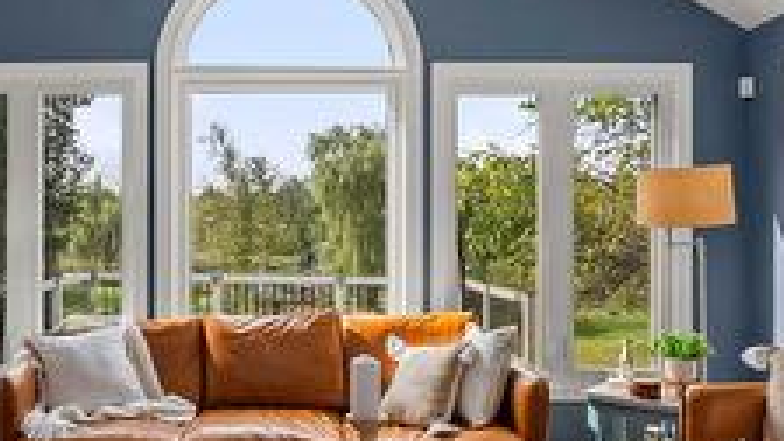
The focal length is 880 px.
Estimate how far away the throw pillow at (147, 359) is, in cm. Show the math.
Edges: (126, 319), (158, 398)
Real size ~ 38.6 cm
Apparent size = sqrt((158 - 126)**2 + (398 - 319)**2) = 85 px
Distance from the camera = focal length * real size / apparent size = 880 * 38.6 / 85 = 399.6 cm
